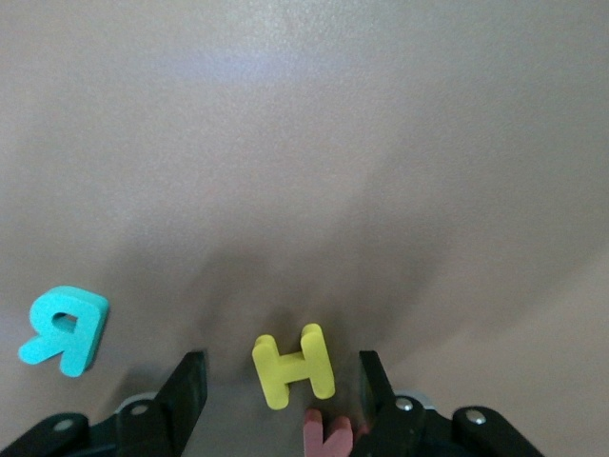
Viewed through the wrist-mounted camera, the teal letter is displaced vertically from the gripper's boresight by 2.1 cm up.
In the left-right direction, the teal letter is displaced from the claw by 8.3 cm to the left.
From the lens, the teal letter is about 14.3 cm away.
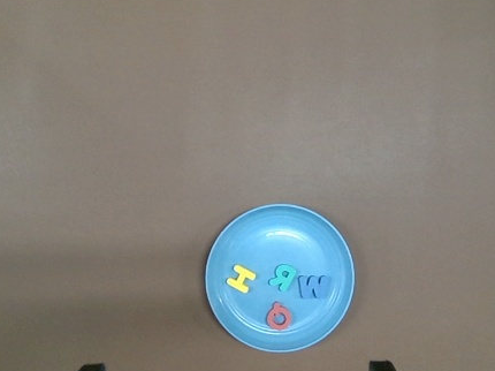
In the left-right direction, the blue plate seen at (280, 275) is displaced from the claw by 3.1 cm to the right.
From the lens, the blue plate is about 60.6 cm away.
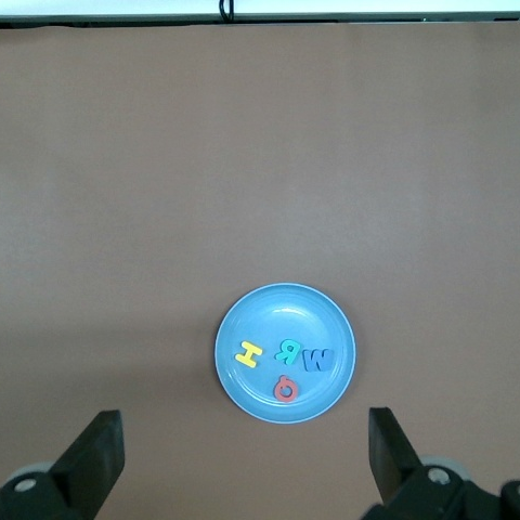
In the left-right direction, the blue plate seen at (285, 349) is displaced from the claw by 3.1 cm to the right.
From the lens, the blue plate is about 60.4 cm away.
